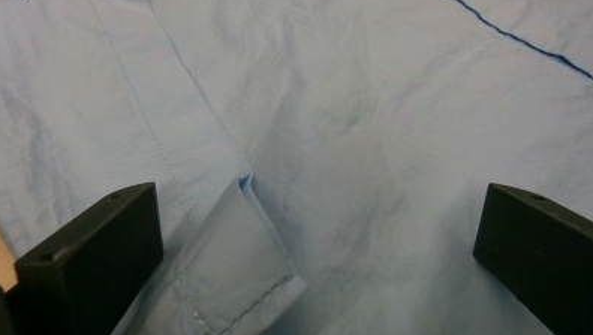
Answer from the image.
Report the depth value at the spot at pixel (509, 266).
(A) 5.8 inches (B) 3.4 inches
B
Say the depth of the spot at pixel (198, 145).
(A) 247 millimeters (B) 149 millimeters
B
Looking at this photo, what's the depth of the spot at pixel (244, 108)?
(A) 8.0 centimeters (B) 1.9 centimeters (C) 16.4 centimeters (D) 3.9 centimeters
C
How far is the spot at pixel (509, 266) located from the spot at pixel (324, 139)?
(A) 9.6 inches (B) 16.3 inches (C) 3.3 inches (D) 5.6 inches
C
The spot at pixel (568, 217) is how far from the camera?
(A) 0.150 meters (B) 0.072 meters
B
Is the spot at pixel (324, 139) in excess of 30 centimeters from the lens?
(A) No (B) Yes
A
